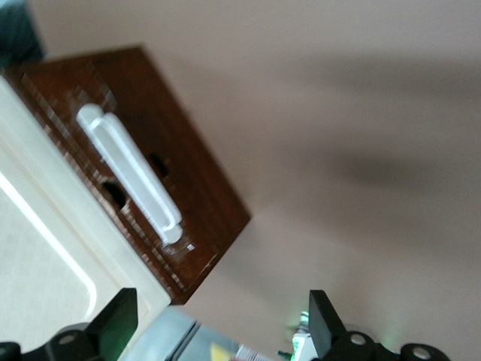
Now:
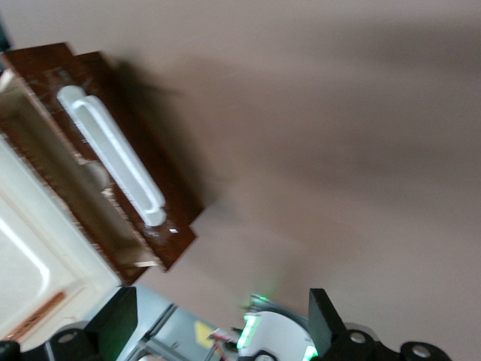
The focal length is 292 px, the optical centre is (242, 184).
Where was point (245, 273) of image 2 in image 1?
[296, 288]
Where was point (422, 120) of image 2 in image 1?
out of view
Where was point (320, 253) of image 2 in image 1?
[395, 261]
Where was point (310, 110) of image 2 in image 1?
[399, 89]
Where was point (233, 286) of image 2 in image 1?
[279, 303]
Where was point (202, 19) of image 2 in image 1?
out of view
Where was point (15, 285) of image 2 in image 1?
[60, 304]
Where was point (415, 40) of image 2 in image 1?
out of view
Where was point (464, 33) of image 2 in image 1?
out of view
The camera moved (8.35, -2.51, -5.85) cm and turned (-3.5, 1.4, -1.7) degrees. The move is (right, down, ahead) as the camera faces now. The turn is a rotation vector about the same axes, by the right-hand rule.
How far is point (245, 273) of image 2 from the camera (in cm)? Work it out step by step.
Same point in image 1: (296, 288)
Lens distortion: small
Corrected for the turn = (296, 288) rotated by (3.5, -1.4, 1.7) degrees = (285, 269)
Shift in x = 285 - 245 = 40 px
Pixels from centre = 285 - 242 = 43 px
Depth = (focal length * move right - pixels from centre * move ahead) / shift = (292 * 8.35 - 43 * (-5.85)) / 40 = (2438.2 - (-251.55)) / 40 = 2689.75 / 40 = 67.2 cm
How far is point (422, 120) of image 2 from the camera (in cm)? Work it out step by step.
Same point in image 1: out of view, so can't triangulate
Depth ≈ 32.6 cm
